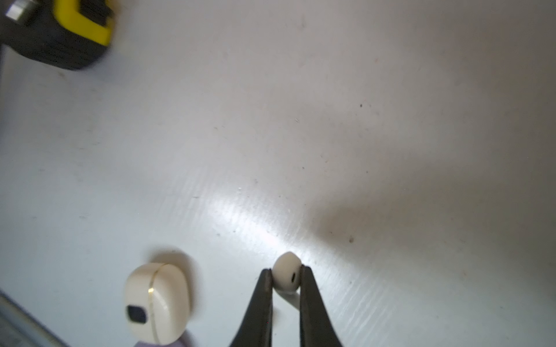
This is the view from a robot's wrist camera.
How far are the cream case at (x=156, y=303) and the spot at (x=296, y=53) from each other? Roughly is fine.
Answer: 18 cm.
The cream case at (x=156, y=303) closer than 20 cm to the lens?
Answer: Yes.
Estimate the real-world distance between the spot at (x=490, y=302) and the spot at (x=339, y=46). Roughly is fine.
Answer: 17 cm.
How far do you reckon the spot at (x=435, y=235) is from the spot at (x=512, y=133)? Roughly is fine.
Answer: 7 cm.
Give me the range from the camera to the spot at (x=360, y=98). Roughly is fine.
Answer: 12 cm.
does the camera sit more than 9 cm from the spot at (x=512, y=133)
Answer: Yes.
